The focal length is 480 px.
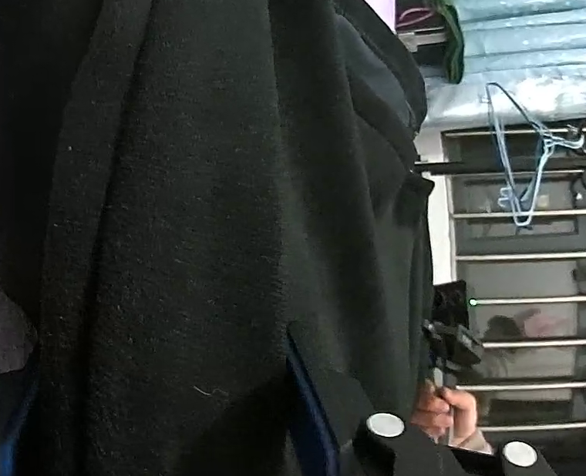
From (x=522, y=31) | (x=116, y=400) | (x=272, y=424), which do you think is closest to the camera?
(x=116, y=400)

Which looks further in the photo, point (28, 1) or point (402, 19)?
point (402, 19)

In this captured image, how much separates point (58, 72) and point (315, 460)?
0.098 m

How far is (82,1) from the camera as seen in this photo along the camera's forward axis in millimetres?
95

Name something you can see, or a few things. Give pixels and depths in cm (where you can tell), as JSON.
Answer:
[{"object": "metal rack", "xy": [537, 300], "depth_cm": 132.2}, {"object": "black fleece garment", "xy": [199, 153]}, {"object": "blue hanger", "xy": [523, 176]}]

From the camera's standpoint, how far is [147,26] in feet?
0.275

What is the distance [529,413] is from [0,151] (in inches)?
60.88

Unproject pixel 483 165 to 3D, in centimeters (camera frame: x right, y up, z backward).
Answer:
(44.5, 15.8, -102.3)

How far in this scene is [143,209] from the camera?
0.080m

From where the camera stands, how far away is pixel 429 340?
1.659ft

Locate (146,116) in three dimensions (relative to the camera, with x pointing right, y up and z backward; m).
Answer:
(-0.026, 0.022, -0.081)

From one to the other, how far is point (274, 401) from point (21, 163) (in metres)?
0.079

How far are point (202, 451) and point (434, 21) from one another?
1103 millimetres

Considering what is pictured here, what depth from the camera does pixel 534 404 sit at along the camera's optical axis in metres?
1.276

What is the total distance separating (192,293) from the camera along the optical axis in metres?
0.085

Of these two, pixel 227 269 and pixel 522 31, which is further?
pixel 522 31

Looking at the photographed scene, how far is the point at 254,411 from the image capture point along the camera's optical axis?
3.68 inches

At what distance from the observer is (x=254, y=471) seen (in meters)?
0.094
